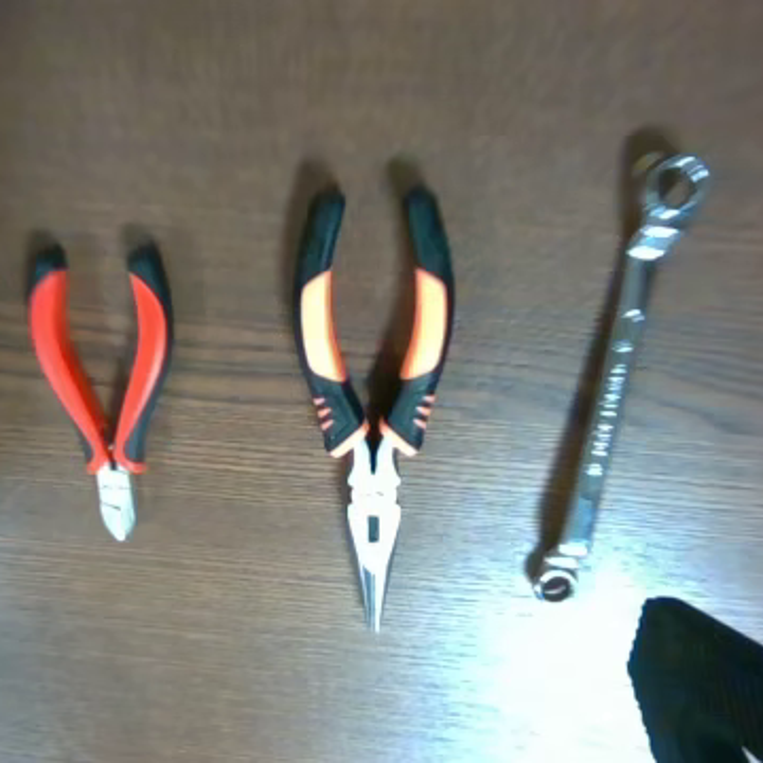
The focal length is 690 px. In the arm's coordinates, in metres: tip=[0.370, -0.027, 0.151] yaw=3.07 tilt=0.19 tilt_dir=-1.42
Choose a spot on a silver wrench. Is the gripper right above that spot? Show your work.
Silver wrench: at (677, 172)
Where the gripper would land: (321, 377)
Gap right in the image ≈ 0.117 m
Gap up in the image ≈ 0.069 m
Image right, in the arm's axes = (cos(yaw), sin(yaw)) = (cos(3.07), sin(3.07)) = (-0.997, 0.072)
Image up, in the arm's axes = (-sin(yaw), cos(yaw)) = (-0.072, -0.997)
Move = gap right · image right + gap up · image up = 0.117 · (-0.997, 0.072) + 0.069 · (-0.072, -0.997) = (-0.122, -0.060) m
New position = tip + move = (0.370, -0.027) + (-0.122, -0.060) = (0.248, -0.087) m
Length of the move = √((-0.122)² + (-0.060)²) = 0.136 m
Lined up (within 0.02 m)? 0.136 ≥ 0.02, so no
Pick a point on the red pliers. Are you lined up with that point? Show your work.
Red pliers: at (111, 456)
Where the gripper would land: (321, 377)
Gap right in the image ≈ -0.078 m
Gap up in the image ≈ -0.034 m
Image right, in the arm's axes = (cos(yaw), sin(yaw)) = (cos(3.07), sin(3.07)) = (-0.997, 0.072)
Image up, in the arm's axes = (-sin(yaw), cos(yaw)) = (-0.072, -0.997)
Move = gap right · image right + gap up · image up = -0.078 · (-0.997, 0.072) + (-0.034) · (-0.072, -0.997) = (0.080, 0.028) m
New position = tip + move = (0.370, -0.027) + (0.080, 0.028) = (0.450, 0.001) m
Length of the move = √(0.080² + 0.028²) = 0.085 m
Lined up (within 0.02 m)? 0.085 ≥ 0.02, so no
